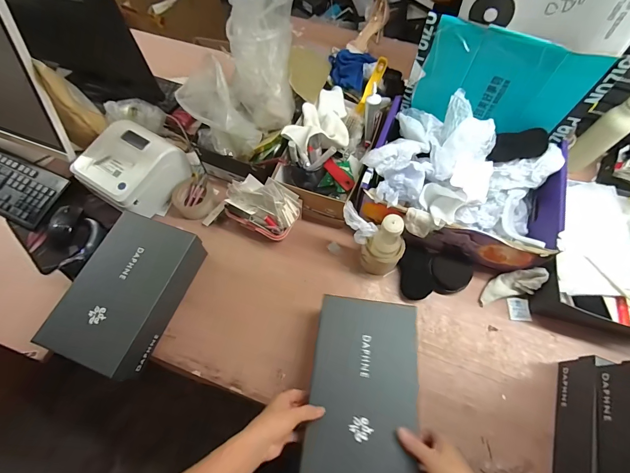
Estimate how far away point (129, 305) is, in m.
0.623
